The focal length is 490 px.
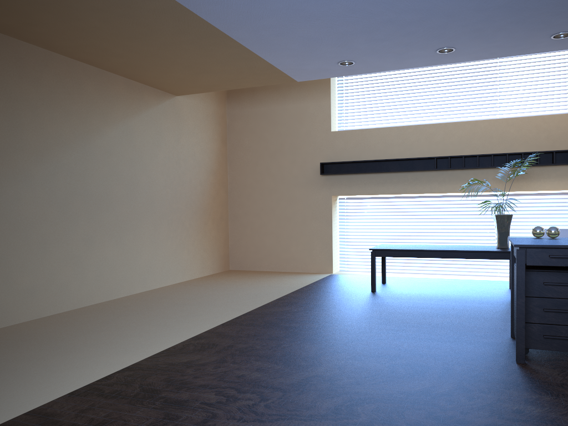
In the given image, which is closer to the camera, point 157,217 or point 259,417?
point 259,417

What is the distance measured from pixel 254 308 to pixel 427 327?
2.03 metres

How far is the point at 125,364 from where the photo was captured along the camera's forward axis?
12.4ft

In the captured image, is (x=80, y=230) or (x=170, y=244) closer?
(x=80, y=230)

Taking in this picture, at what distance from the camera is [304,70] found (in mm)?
6575

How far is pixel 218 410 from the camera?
289 cm

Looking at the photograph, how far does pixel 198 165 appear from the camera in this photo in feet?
28.1

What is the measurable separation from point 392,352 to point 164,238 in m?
4.64

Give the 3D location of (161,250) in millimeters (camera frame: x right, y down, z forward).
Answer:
(-1885, 377, 7580)

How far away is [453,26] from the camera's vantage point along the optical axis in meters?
5.07

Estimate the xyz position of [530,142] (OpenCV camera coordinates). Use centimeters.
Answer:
(378, -128, 756)

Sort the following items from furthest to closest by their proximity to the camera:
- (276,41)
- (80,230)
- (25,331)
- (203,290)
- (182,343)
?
(203,290) → (80,230) → (276,41) → (25,331) → (182,343)

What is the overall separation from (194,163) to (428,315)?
4.85 m

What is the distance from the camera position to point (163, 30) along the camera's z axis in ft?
16.5

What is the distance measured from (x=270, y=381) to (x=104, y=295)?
3.81 metres

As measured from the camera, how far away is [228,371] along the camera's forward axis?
3.58 metres

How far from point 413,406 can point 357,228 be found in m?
6.19

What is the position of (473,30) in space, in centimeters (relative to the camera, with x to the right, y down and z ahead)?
(201, -206, 519)

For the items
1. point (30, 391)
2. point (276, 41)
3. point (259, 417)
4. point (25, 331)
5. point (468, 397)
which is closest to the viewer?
point (259, 417)

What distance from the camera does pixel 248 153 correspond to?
937 centimetres

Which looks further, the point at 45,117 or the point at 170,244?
the point at 170,244

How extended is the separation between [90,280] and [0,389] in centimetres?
298

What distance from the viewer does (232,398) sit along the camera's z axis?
3.07 meters
